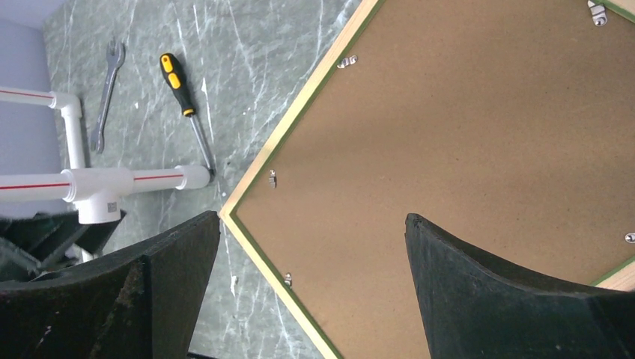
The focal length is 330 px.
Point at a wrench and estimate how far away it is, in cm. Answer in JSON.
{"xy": [115, 51], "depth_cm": 58.9}
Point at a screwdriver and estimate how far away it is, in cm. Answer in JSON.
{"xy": [173, 71], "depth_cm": 47.9}
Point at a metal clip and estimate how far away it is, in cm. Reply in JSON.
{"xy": [600, 22], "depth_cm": 24.5}
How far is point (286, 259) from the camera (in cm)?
41.6
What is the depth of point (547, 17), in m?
0.262
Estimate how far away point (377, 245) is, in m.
0.358
